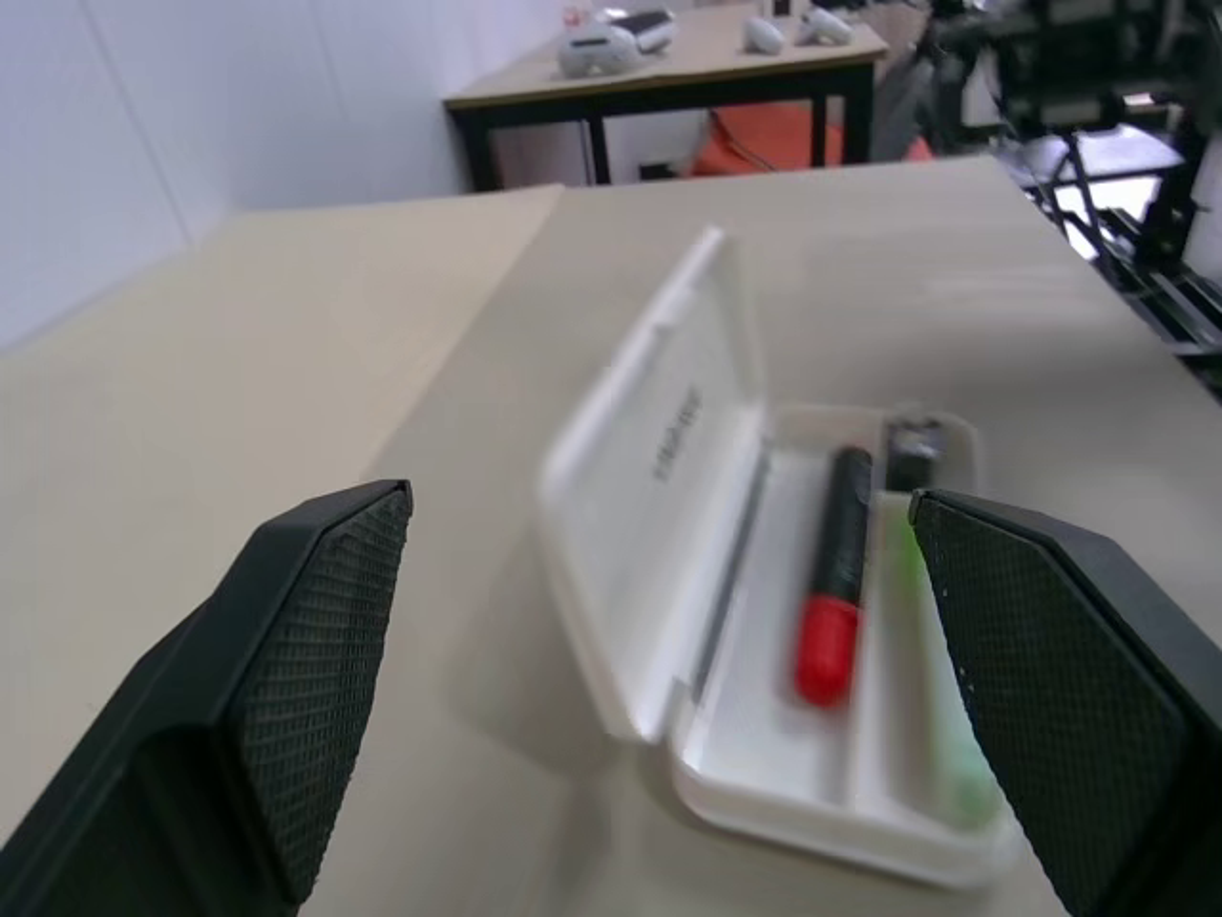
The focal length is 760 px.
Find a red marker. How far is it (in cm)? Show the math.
Position in the image: (829, 612)
Opposite edges: (812, 574), (859, 578)
Size in pixels = √((859 − 812)² + (578 − 574)²) = 47 px
Actual size ≈ 1.5 cm
Distance = focal length × actual size / size in pixels = 760 × 1.5 / 47 = 24.3 cm
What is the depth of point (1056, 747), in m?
0.070
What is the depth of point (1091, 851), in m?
0.065
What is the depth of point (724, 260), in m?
0.287
